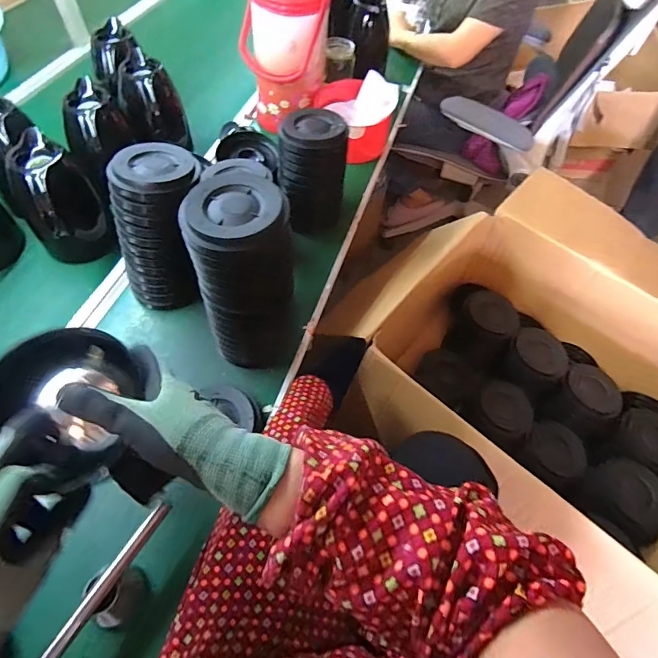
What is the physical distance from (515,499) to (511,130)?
36.34 inches

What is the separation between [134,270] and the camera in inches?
28.40

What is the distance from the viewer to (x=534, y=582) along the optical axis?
0.288 m

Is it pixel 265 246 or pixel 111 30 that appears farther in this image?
pixel 111 30

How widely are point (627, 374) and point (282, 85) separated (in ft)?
3.379

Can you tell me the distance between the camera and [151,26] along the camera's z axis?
1.099m

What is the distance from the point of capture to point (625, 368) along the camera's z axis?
1048 mm

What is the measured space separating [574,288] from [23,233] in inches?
44.19

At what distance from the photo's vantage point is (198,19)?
1231 mm

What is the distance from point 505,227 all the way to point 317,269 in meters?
0.457

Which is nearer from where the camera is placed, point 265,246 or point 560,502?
point 265,246

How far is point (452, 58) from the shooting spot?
107.6 cm

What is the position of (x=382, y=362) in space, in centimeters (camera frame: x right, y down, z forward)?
(8.9, 5.1, 76.0)

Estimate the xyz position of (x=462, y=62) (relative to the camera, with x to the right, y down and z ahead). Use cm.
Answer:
(35.4, -71.1, 107.2)

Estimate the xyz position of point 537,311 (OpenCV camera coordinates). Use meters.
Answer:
(0.522, -0.052, 1.108)

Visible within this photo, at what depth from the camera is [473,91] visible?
124.0 centimetres

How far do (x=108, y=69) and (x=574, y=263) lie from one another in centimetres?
103.9

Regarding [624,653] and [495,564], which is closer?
[495,564]

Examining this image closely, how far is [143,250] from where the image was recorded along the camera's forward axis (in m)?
0.664

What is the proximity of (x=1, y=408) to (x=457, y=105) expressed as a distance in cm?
118.4

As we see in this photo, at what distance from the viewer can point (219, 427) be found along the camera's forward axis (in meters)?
0.345

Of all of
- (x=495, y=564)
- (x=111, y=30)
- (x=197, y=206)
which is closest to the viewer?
(x=495, y=564)

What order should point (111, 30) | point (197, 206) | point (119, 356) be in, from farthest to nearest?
point (111, 30) > point (197, 206) > point (119, 356)
